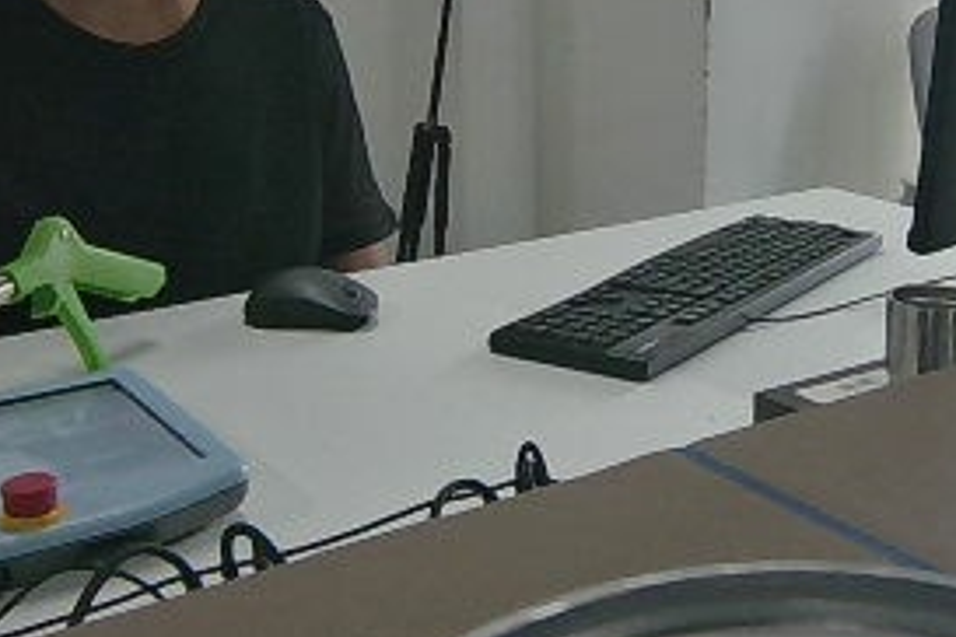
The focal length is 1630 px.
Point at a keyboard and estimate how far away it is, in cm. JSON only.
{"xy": [670, 306], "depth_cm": 129.7}
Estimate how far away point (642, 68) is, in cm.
254.0
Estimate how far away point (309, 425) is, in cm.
107.4
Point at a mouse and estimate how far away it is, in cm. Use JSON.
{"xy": [313, 295], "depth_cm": 129.3}
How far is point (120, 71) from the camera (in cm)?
139.5
